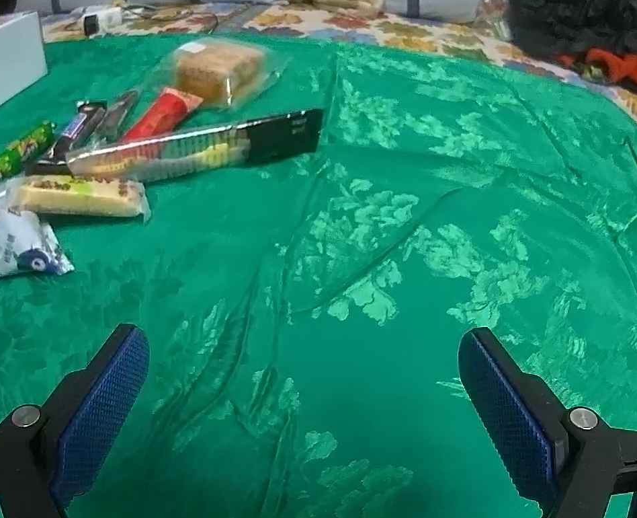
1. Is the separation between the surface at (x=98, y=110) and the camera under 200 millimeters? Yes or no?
No
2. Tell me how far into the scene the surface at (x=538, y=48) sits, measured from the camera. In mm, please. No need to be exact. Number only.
946
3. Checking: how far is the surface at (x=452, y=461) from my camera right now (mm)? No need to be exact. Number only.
157
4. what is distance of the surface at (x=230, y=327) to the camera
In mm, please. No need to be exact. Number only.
200
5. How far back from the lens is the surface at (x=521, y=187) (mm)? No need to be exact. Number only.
309
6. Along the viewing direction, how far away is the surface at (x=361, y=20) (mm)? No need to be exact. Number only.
1033
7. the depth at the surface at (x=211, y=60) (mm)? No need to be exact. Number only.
349
